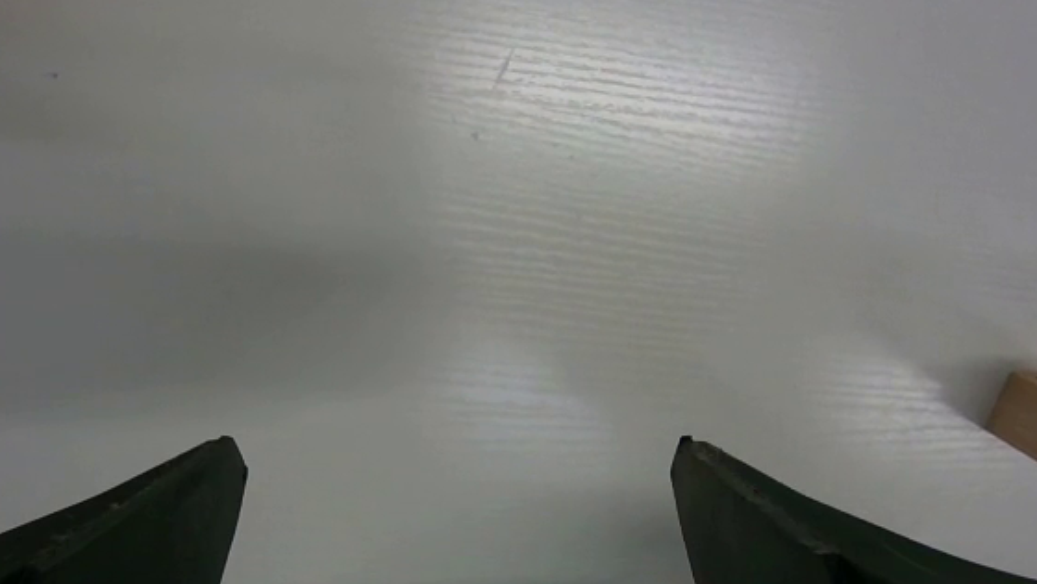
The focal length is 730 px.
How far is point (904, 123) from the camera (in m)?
0.25
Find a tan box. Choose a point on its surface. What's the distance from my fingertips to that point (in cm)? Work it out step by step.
Where the fingertips would meet: at (453, 454), depth ≈ 14.9 cm
Tan box: at (1032, 410), depth ≈ 30.6 cm
Ahead = object depth − fingertip depth = 30.6 − 14.9 = 15.7 cm
Right of the fingertips ≈ 23.9 cm
Down from the fingertips ≈ 0.1 cm
Straight-line distance = √(ahead² + right² + down²) = √(15.7² + 23.9² + 0.1²) = 28.6 cm
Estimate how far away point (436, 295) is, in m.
0.24
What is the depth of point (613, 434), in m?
0.28
